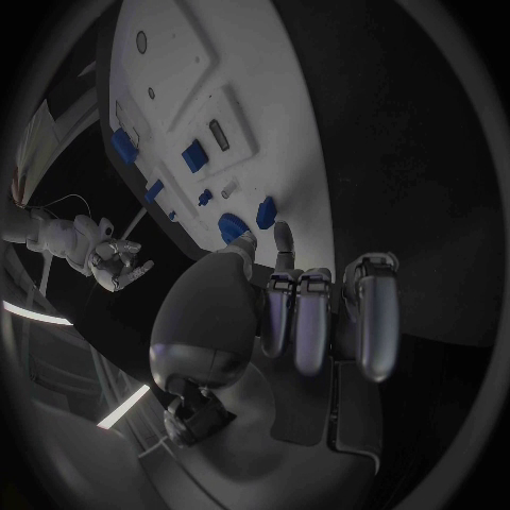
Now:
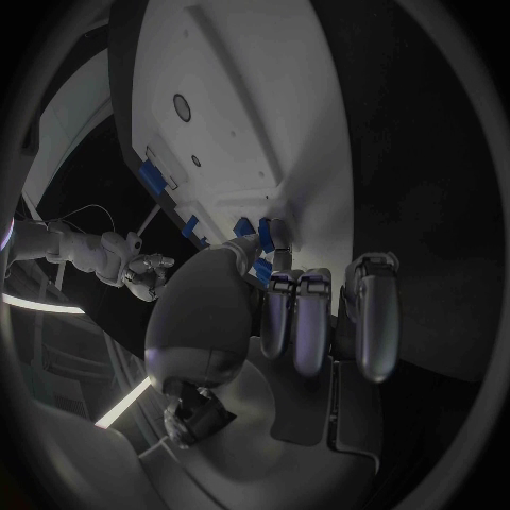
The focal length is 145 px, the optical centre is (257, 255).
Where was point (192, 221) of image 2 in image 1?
[156, 187]
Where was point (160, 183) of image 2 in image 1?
[129, 149]
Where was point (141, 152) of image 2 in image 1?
[117, 127]
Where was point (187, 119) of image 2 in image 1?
[144, 51]
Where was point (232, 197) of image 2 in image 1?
[185, 127]
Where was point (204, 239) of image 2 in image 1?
[173, 215]
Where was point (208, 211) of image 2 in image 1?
[172, 170]
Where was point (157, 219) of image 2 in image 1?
[143, 224]
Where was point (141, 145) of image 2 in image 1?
[117, 117]
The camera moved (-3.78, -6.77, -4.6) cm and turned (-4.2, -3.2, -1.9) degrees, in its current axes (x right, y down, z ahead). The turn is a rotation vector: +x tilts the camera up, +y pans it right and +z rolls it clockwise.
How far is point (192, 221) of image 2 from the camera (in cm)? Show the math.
Same point in image 1: (156, 187)
Lens distortion: too large to triangulate
Estimated depth ≈ 25.6 cm
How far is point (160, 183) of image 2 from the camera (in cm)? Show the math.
Same point in image 1: (129, 149)
Lens distortion: too large to triangulate
Estimated depth ≈ 22.4 cm
